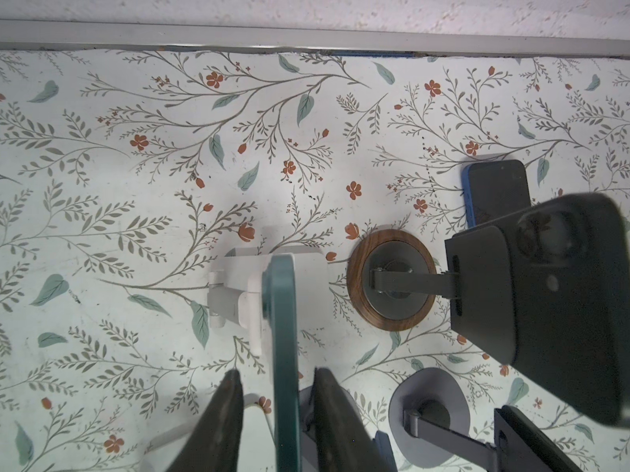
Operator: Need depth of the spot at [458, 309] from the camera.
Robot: 21.2 cm
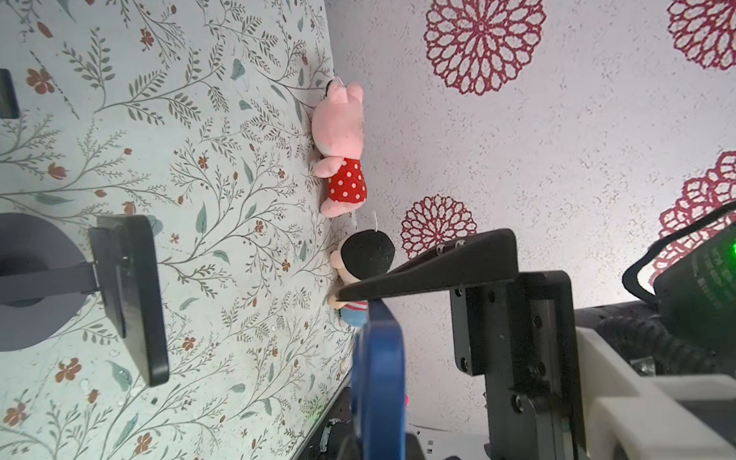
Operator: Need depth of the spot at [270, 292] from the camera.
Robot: 48.5 cm
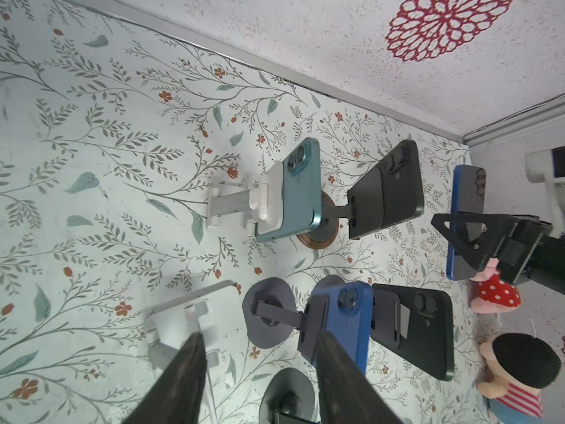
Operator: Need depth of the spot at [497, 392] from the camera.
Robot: 52.5 cm
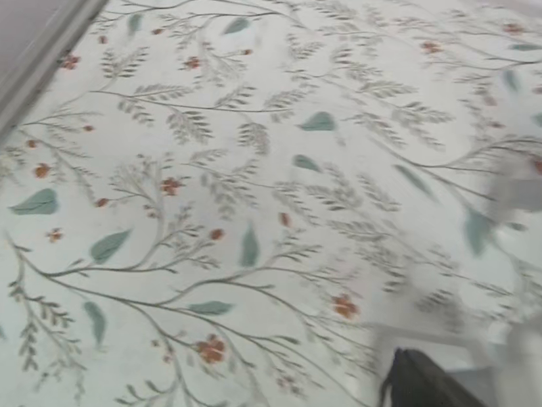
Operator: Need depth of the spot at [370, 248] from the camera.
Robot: 33.2 cm
